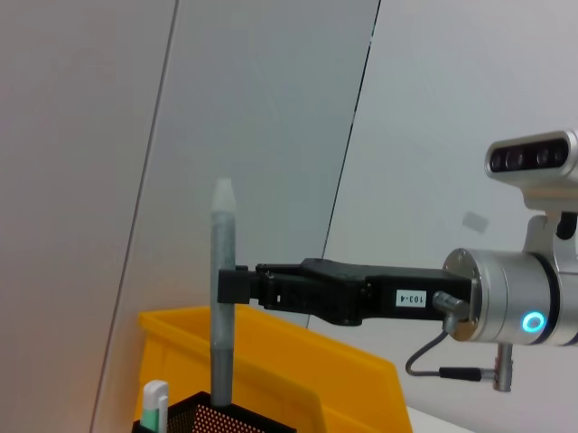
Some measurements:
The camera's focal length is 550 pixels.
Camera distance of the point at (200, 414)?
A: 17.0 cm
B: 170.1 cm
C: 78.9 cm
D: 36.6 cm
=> D
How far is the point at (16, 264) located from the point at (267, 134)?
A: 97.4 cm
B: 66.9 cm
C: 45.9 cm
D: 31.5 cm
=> D
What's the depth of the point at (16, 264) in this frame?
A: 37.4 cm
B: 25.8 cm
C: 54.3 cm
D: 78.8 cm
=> A
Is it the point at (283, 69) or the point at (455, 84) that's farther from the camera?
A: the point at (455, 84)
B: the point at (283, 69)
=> A
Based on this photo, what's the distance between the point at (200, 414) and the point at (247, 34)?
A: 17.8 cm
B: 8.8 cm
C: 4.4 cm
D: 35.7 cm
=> D
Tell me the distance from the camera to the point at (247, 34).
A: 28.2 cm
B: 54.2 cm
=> B
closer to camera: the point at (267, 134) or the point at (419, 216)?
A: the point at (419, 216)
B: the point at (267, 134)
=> B
